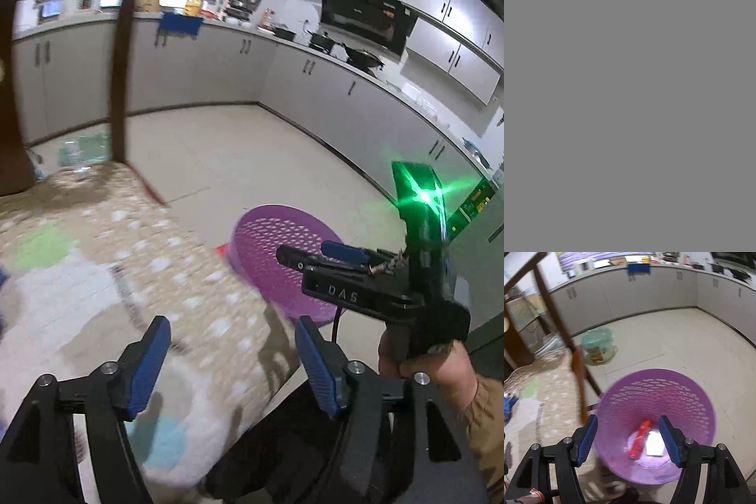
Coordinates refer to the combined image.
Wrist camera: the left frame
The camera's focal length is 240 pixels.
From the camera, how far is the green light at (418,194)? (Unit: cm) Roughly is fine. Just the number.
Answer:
13
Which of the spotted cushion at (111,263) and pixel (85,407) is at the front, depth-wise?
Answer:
pixel (85,407)
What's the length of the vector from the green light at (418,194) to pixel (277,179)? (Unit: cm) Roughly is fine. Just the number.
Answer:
119
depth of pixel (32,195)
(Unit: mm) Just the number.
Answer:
221
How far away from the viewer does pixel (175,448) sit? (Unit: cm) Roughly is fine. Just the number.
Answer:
14
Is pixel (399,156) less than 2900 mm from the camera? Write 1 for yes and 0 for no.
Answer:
1
